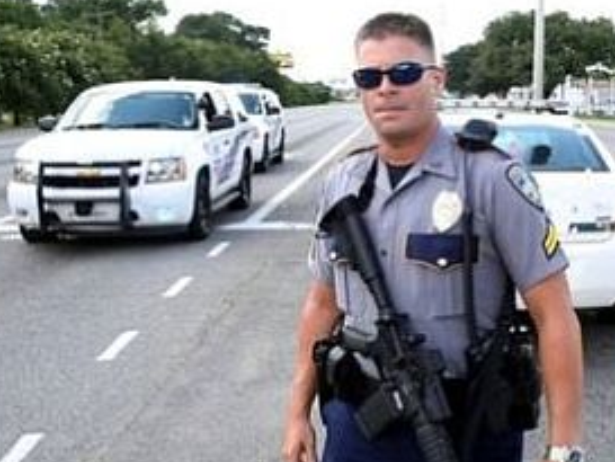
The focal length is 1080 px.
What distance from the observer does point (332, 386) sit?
253 cm

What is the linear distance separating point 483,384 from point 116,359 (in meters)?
4.67

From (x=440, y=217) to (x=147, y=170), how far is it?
9.05 metres

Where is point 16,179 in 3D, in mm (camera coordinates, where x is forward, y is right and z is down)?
(11308, -2893, -530)

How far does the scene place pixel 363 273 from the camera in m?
2.40

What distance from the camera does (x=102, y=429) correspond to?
5.39 meters

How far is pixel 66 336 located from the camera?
7379 millimetres

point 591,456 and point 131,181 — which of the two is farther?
point 131,181

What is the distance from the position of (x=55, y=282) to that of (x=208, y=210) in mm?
3204

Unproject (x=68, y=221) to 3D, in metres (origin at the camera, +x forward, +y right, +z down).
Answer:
(11.13, -2.35, -0.10)

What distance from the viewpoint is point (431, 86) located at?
2460 mm

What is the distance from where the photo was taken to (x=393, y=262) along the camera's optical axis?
2.41 m

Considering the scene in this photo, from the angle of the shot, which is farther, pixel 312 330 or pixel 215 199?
pixel 215 199

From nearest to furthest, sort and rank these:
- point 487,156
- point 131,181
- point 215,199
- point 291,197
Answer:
point 487,156
point 131,181
point 215,199
point 291,197

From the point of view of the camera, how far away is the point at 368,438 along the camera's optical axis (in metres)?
2.42

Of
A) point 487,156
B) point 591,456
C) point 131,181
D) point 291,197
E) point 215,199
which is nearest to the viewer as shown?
point 487,156

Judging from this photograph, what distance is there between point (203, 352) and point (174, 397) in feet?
3.35

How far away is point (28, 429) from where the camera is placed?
17.8ft

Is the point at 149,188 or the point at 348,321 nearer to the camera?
the point at 348,321

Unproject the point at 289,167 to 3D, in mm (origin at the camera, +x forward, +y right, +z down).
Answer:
(24111, -384, -1401)

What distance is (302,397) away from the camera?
278 centimetres

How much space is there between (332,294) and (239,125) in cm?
1241

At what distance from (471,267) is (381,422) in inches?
15.4
